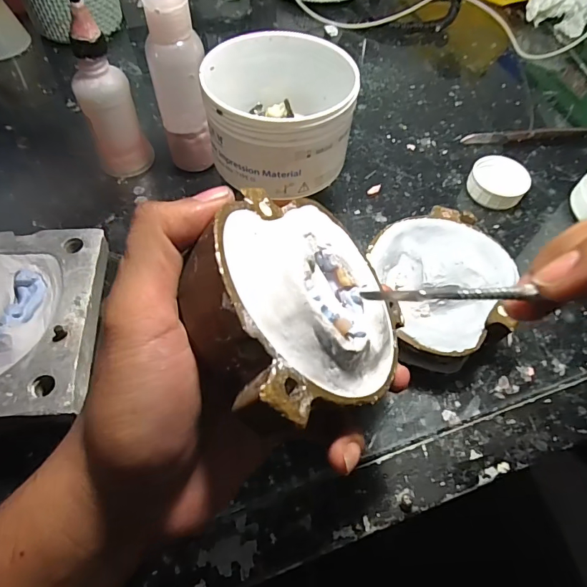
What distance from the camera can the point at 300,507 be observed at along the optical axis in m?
0.224

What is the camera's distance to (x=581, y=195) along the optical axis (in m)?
0.335

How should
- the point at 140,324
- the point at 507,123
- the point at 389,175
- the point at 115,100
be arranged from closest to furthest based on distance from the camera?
1. the point at 140,324
2. the point at 115,100
3. the point at 389,175
4. the point at 507,123

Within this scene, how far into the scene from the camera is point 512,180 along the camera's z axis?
1.106ft

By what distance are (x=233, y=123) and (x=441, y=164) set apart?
0.215m

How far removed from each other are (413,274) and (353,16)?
1.310 ft

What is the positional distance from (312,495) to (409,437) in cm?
6.6

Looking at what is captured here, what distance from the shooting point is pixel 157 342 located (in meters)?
0.134

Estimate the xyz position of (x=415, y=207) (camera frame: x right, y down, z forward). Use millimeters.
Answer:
(99, -69, 341)

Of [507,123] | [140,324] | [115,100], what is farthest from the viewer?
[507,123]

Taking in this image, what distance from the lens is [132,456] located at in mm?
128

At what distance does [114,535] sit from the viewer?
5.61 inches

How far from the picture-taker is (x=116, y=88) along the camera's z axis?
0.289 metres

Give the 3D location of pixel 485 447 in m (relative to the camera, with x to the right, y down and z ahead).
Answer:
(0.112, 0.089, 0.245)

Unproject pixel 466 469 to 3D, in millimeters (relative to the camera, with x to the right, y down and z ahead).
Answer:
(97, 99, 238)

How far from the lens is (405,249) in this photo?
280 millimetres

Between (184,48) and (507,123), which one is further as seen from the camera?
(507,123)

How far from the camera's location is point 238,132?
9.24 inches

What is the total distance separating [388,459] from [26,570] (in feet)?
0.574

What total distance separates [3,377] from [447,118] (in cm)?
41.1

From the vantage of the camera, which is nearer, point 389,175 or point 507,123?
point 389,175

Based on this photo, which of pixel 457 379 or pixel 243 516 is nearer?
pixel 243 516

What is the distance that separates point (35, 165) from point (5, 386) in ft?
1.353
